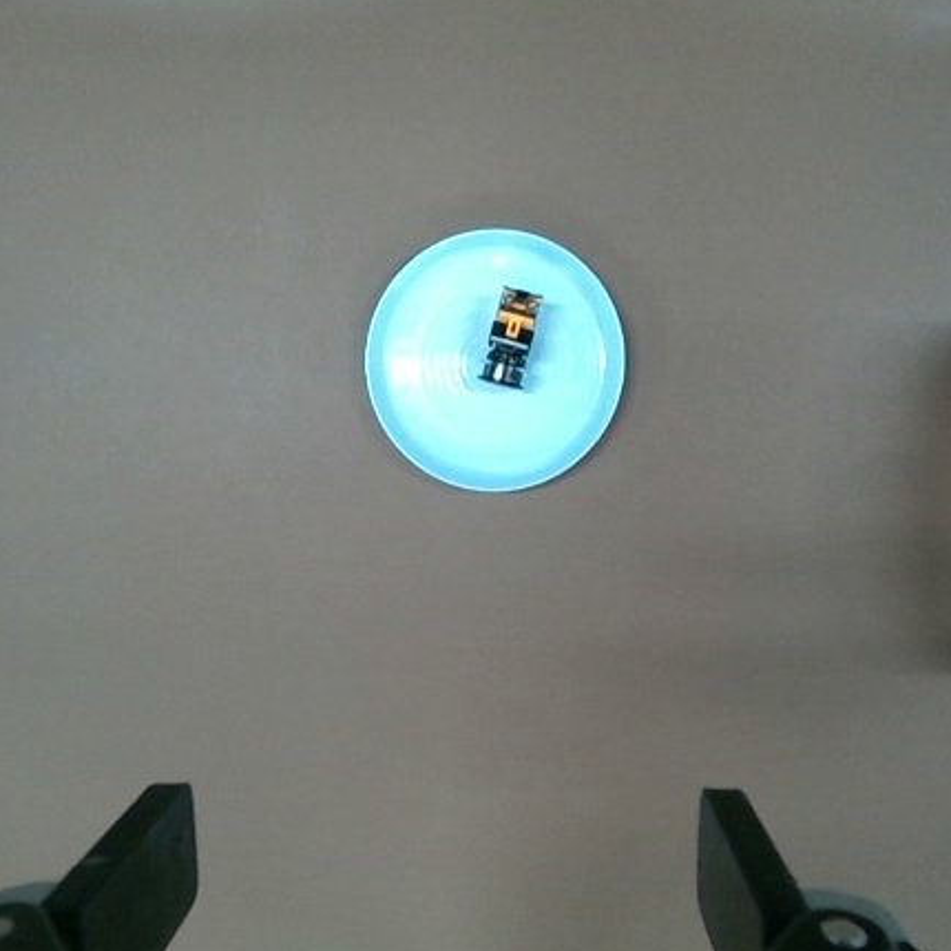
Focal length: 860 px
What's the white plate's width? Give it in centimeters. Just the number.
18.5
Where along the depth axis is the white plate, counting from the camera? Give it in centimeters. Just the number.
62.4
